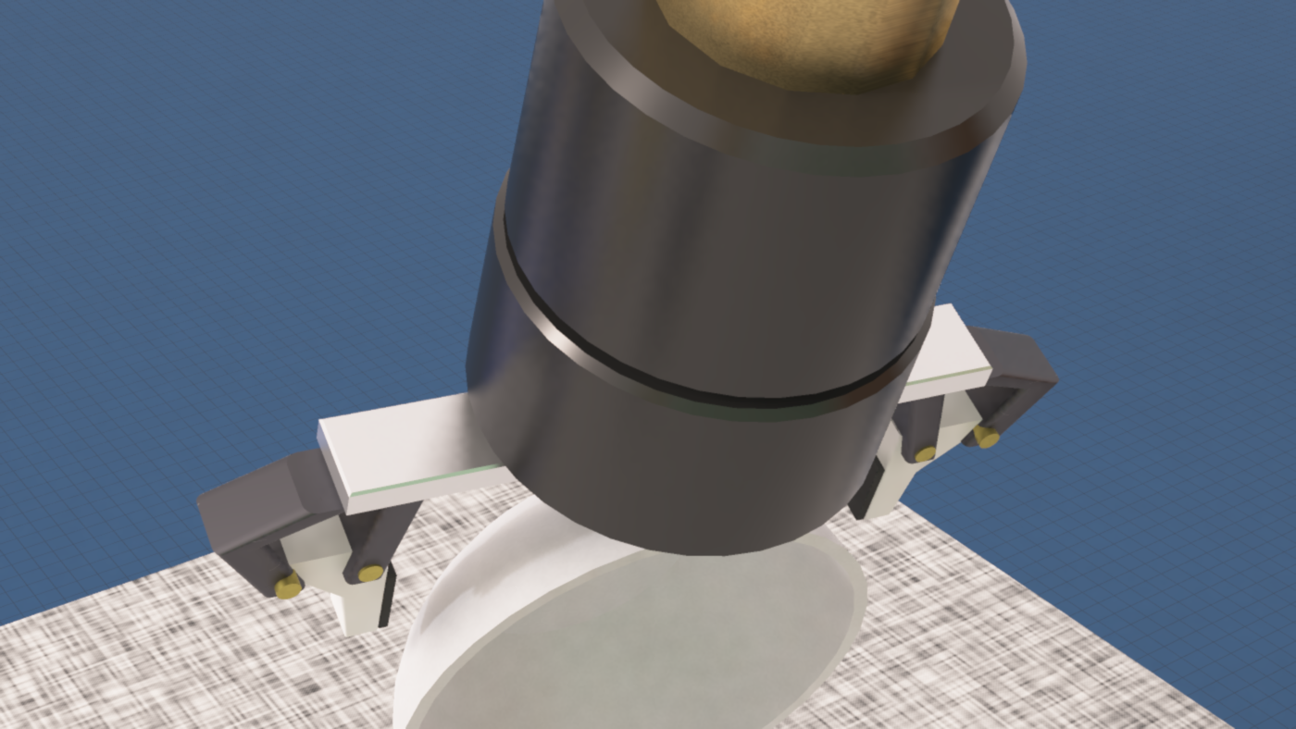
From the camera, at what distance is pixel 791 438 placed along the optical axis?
1.133 feet

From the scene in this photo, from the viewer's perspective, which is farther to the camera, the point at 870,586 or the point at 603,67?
the point at 870,586

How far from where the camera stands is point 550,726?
47.1cm

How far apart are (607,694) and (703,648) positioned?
0.077ft

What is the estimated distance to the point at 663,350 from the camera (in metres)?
0.331

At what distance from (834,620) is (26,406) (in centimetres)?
197.8

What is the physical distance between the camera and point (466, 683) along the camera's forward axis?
1.497 ft

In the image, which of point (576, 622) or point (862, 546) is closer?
point (576, 622)

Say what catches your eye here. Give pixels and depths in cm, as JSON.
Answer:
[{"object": "bowl", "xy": [624, 632], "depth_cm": 47.5}]

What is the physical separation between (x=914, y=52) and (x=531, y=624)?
195 mm

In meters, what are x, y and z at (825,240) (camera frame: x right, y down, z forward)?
(0.026, -0.018, 0.312)

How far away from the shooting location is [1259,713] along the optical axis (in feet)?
6.003

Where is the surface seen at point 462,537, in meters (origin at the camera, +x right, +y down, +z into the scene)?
(-0.062, 0.058, 0.719)

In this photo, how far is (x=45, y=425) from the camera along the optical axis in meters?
2.267

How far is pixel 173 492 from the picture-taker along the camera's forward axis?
2.148 metres

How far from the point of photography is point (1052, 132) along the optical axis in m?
2.944

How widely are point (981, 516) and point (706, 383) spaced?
1801mm

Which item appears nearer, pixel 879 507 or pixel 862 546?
pixel 879 507
